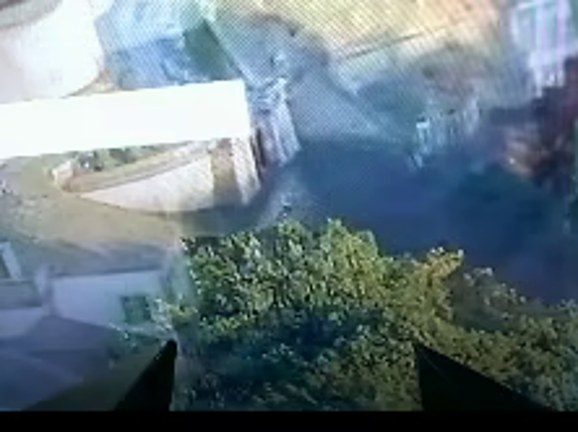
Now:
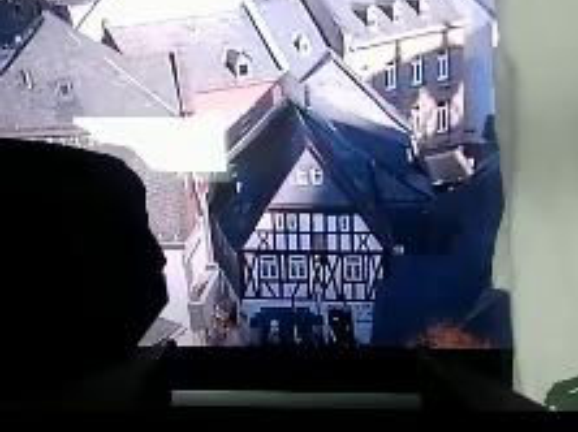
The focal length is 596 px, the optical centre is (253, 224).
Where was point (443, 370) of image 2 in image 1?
on the gripper
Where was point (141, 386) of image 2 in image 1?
on the gripper
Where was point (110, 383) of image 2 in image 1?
on the gripper
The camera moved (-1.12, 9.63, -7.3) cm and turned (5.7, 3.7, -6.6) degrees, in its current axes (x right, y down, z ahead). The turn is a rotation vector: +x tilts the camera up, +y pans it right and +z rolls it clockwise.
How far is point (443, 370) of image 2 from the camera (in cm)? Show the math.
In image 1: it moves with the camera, so can't triangulate
Estimated depth: about 16.9 cm
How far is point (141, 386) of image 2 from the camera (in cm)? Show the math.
In image 1: it moves with the camera, so can't triangulate
Estimated depth: about 16.4 cm
